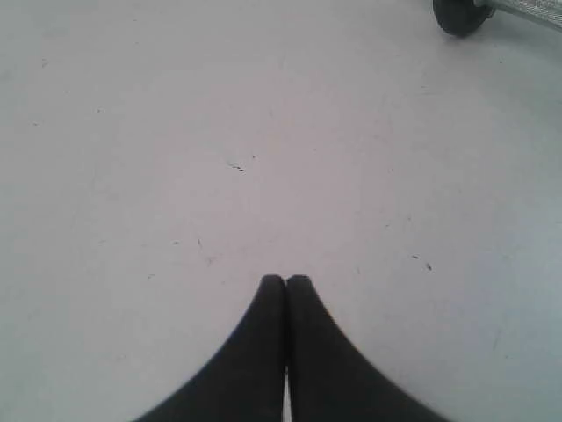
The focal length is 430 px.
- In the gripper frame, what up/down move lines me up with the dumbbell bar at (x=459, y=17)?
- 0.081 m up
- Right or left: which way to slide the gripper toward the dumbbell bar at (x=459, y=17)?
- Right
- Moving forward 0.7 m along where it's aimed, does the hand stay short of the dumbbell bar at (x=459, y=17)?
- No
